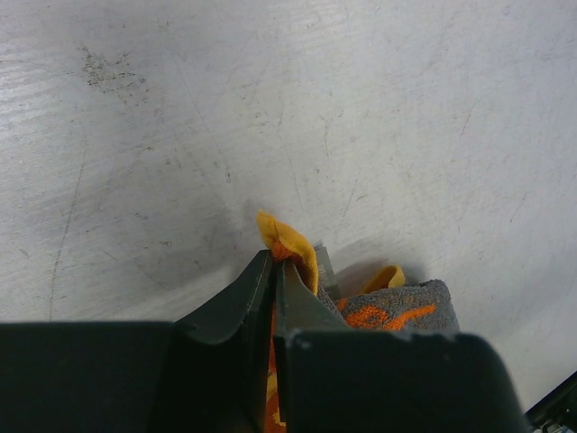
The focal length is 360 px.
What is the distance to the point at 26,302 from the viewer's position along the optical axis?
0.429 ft

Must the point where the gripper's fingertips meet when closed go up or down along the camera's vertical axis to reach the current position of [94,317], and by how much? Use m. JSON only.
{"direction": "down", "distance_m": 0.023}

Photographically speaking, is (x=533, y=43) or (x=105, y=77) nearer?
(x=105, y=77)

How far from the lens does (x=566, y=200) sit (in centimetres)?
28.9

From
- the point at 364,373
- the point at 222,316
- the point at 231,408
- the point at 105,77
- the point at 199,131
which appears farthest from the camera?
the point at 199,131

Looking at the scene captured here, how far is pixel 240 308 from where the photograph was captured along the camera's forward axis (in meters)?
0.09

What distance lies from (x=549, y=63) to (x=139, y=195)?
0.831 ft

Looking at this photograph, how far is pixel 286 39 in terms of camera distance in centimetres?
14.1

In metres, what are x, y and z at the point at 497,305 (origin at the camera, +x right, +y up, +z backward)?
(0.177, -0.071, -0.295)

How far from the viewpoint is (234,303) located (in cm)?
9.0

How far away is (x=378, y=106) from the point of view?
17.3 cm

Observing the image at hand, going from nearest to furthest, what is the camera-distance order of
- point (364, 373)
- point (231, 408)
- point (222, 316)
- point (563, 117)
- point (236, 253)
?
point (364, 373) < point (231, 408) < point (222, 316) < point (236, 253) < point (563, 117)

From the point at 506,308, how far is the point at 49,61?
0.35m

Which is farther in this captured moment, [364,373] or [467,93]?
[467,93]

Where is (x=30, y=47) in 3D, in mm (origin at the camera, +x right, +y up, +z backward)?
(-78, 53, -107)

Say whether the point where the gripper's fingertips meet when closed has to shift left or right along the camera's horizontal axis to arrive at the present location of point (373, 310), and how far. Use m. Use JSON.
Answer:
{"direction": "right", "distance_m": 0.052}

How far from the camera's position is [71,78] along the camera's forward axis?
0.11 m

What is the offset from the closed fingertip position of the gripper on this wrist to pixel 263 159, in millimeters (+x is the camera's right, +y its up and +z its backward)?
(-5, 44, -5)

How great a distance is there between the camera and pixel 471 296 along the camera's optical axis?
27.2 cm

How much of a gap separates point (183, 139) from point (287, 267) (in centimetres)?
6.4

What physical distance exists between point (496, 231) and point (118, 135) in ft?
0.83

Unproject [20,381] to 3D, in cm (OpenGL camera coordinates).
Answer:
(-2.3, -1.4, -3.0)

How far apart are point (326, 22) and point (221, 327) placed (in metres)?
0.13

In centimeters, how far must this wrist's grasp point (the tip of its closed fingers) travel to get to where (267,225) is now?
1.6

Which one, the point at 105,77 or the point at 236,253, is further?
the point at 236,253

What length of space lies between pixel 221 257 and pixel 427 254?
0.457ft

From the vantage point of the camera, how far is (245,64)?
0.451 ft
